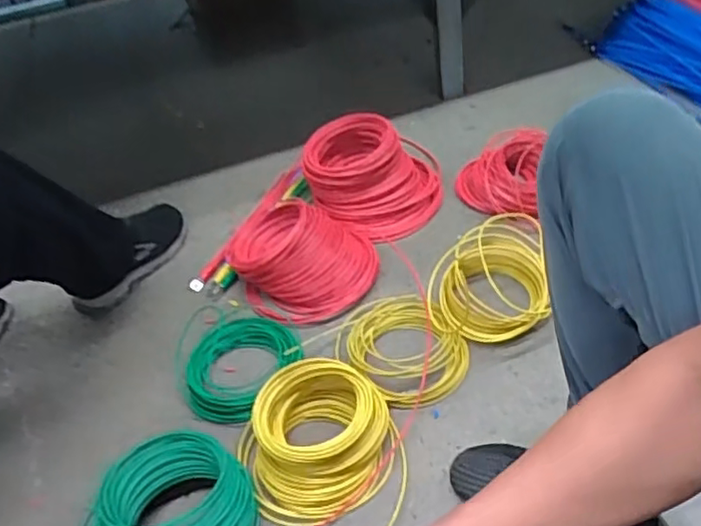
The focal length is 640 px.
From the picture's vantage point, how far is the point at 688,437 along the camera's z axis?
38.5cm

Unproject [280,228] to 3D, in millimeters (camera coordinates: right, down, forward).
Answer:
(-116, -57, 1140)

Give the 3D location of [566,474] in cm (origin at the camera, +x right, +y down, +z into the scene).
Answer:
(14.3, 14.0, 40.1)

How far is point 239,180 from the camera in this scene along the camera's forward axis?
4.549ft

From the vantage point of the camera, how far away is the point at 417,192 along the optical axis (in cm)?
122.7

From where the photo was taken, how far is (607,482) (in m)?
0.397

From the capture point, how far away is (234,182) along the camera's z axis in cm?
138.1

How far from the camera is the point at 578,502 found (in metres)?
0.401

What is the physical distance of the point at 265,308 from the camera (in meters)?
1.076

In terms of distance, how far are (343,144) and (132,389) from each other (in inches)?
23.71

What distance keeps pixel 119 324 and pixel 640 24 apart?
1.336 metres

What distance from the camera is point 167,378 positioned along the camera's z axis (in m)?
1.056

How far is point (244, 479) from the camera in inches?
32.99

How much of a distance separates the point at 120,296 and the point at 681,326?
96.3 cm

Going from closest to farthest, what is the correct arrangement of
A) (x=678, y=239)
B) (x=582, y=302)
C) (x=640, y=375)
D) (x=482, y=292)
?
(x=640, y=375), (x=678, y=239), (x=582, y=302), (x=482, y=292)

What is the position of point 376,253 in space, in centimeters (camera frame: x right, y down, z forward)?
(5.0, -1.5, 115.3)

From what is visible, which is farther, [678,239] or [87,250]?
[87,250]

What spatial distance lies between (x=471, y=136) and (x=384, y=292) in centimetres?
50.3

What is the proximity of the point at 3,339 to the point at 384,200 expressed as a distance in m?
0.692

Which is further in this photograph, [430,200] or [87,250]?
[430,200]

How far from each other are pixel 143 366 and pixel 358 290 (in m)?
0.370

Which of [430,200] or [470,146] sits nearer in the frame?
[430,200]

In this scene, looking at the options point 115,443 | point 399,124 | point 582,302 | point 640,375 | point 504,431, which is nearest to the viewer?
point 640,375
